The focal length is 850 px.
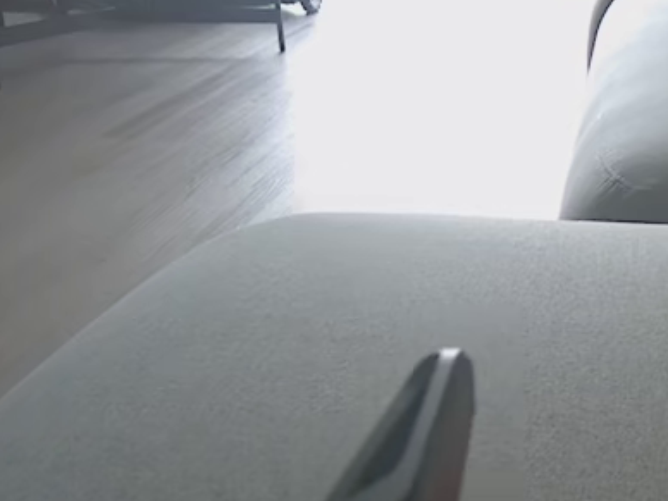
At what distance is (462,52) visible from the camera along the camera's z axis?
2.409 m

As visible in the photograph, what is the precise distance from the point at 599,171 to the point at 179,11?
2346mm

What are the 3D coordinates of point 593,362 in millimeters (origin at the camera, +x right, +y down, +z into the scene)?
(109, 50, 360)

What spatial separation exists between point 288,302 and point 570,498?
208 millimetres

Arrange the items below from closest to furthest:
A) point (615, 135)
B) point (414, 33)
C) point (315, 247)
point (315, 247) → point (615, 135) → point (414, 33)

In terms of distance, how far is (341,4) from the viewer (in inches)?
119.77

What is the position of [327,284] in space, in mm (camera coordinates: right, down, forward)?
(-2, 18, 474)

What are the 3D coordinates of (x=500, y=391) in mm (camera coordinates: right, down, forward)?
(66, 59, 353)

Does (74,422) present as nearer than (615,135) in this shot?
Yes

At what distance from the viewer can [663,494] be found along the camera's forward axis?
0.927ft

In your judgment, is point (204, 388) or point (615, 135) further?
point (615, 135)

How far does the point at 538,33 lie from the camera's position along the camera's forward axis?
2601mm

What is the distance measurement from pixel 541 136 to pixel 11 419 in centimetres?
150.1

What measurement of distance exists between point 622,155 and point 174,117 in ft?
4.579

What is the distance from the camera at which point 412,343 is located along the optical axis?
0.398 metres

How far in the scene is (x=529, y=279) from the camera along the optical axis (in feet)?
1.445

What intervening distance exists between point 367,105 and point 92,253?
0.801 metres

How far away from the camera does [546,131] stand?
179.4cm

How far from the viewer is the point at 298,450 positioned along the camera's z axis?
345 millimetres

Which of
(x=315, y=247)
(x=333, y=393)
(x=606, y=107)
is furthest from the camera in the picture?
(x=606, y=107)

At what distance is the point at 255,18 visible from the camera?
2.807 meters

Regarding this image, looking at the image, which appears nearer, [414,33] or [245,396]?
[245,396]

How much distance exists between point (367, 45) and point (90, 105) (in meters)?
0.775
